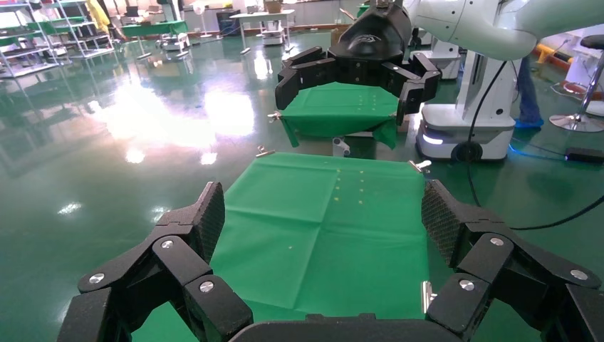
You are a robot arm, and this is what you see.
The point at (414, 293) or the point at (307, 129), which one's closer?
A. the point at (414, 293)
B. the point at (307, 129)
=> A
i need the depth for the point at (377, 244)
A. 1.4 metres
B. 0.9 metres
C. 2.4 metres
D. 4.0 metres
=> B
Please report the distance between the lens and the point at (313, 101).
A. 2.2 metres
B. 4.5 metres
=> A
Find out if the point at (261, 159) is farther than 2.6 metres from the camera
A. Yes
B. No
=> B
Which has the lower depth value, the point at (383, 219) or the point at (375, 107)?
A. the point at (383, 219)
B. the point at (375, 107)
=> A
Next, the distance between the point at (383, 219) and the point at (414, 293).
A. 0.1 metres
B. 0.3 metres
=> B
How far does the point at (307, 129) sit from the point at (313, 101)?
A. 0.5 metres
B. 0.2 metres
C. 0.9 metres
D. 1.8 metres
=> B
